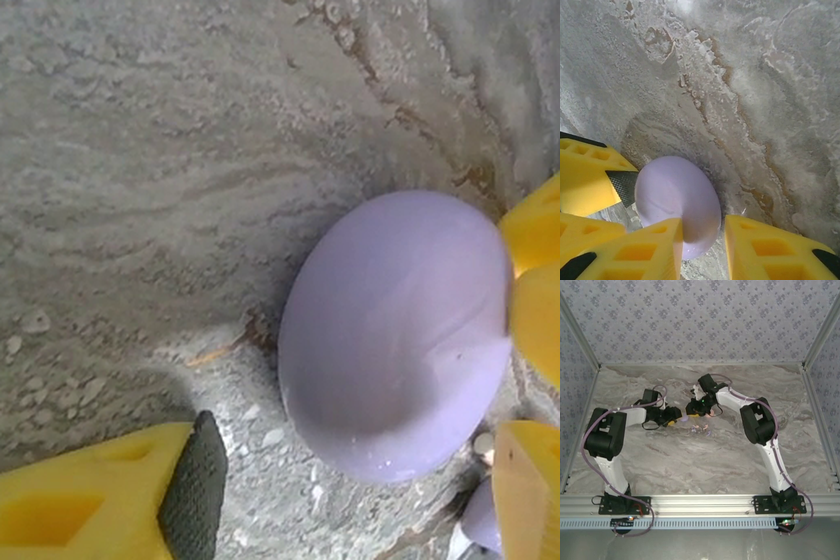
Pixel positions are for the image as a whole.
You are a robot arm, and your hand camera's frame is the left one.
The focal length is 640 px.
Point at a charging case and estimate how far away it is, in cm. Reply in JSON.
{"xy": [395, 322], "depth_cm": 9.3}
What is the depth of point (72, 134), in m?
0.07
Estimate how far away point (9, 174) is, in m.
0.07
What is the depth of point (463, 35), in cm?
12.4
